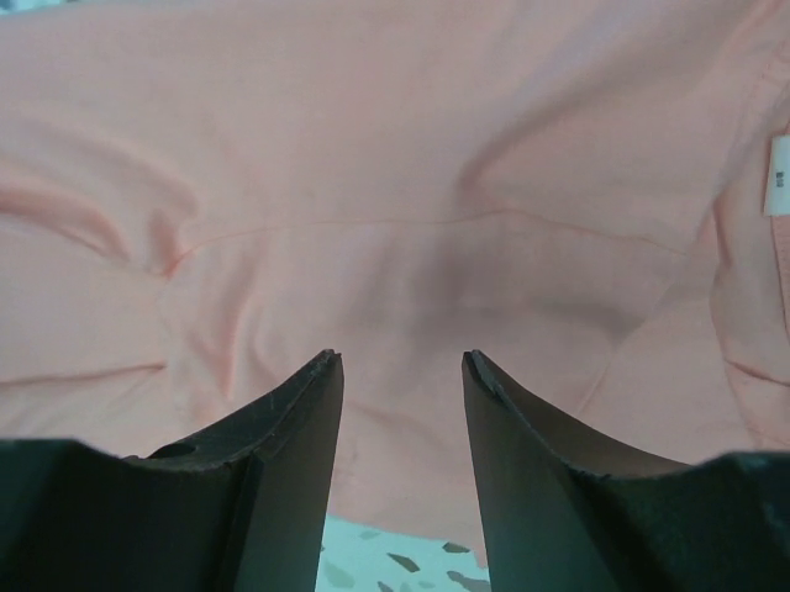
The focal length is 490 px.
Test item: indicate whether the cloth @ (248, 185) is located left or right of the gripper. left
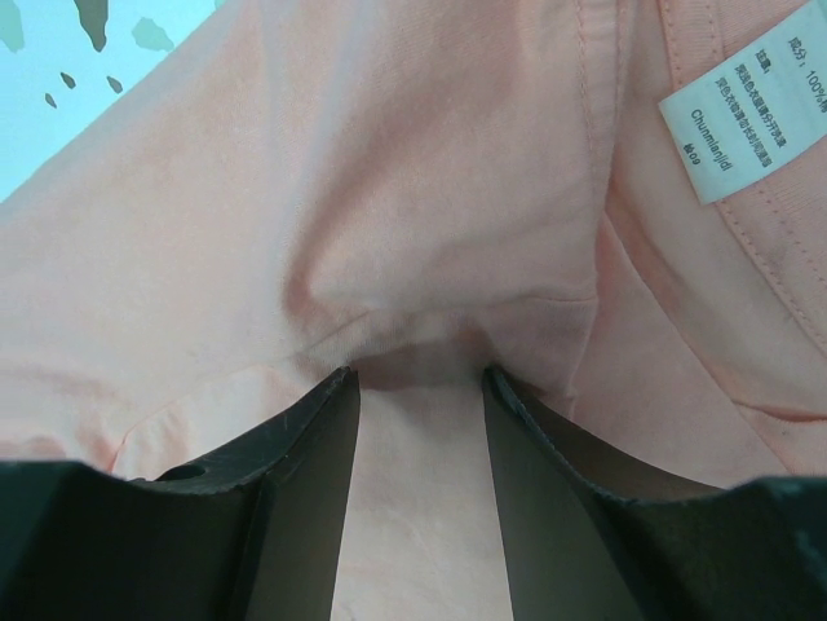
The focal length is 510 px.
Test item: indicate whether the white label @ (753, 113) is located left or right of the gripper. right
